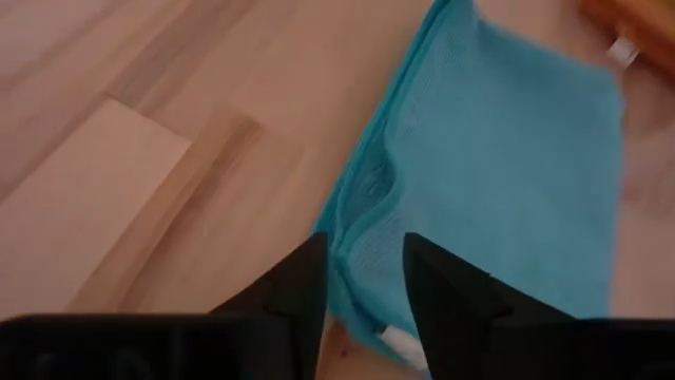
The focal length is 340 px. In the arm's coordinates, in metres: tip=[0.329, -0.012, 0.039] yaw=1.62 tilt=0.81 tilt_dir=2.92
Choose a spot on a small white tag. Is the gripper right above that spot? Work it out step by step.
Small white tag: at (624, 52)
Going straight down, the gripper lands at: (344, 271)
Error right in the picture ~ 0.230 m
Error up in the picture ~ 0.183 m
Picture right, in the arm's axes = (cos(yaw), sin(yaw)) = (cos(1.62), sin(1.62)) = (-0.049, 0.999)
Picture up, in the arm's axes = (-sin(yaw), cos(yaw)) = (-0.999, -0.049)
Move = error right * picture right + error up * picture up = 0.230 * (-0.049, 0.999) + 0.183 * (-0.999, -0.049) = (-0.194, 0.221) m
Target = tip + move = (0.329, -0.012) + (-0.194, 0.221) = (0.135, 0.209) m
Distance to move = sqrt((-0.194)**2 + 0.221**2) = 0.294 m
Lined up (within 0.02 m)? 0.294 >= 0.02, so no
